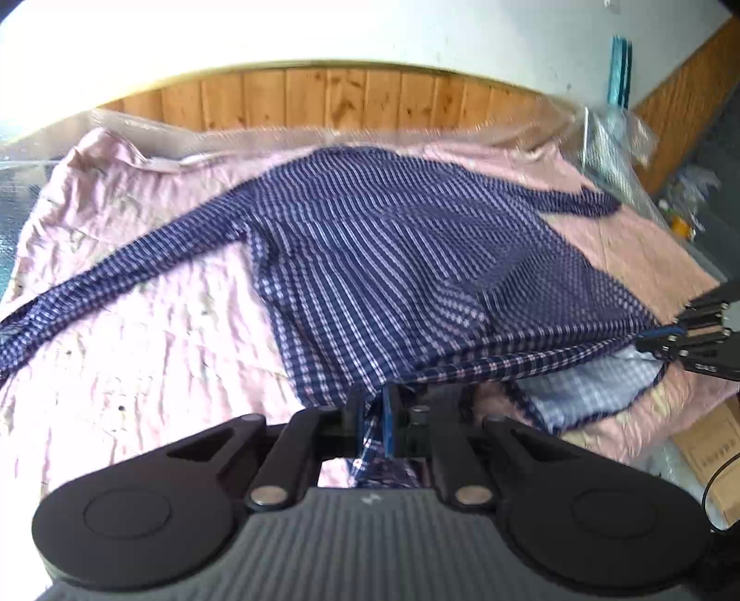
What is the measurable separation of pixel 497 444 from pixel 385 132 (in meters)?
0.764

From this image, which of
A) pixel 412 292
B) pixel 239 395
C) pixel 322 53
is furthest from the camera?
pixel 322 53

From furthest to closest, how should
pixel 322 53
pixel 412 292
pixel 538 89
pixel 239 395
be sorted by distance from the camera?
pixel 538 89
pixel 322 53
pixel 412 292
pixel 239 395

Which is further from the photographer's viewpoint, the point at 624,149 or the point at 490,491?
the point at 624,149

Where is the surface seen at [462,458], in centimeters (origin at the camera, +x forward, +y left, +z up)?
(7.3, -2.0, -3.2)

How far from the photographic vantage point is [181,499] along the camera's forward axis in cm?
5.4

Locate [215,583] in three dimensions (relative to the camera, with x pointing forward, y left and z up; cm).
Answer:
(3.7, 2.4, -4.0)

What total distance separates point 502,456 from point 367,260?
317 mm

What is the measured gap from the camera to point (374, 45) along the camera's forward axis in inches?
23.12

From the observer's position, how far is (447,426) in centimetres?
9.1

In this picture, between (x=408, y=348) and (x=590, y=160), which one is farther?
(x=590, y=160)

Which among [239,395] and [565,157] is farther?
[565,157]

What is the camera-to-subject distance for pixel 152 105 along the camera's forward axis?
50.5 centimetres

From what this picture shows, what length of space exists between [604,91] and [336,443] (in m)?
1.349

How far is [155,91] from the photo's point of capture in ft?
1.605

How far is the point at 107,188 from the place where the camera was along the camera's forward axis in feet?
1.449

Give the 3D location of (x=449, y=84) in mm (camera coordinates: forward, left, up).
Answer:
(693, -189, 573)

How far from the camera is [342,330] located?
0.304m

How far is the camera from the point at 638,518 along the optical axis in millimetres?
43

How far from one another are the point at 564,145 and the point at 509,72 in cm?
29.3

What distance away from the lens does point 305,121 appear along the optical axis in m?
0.660

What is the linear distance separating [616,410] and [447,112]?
770 millimetres

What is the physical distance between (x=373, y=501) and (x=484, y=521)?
0.069ft
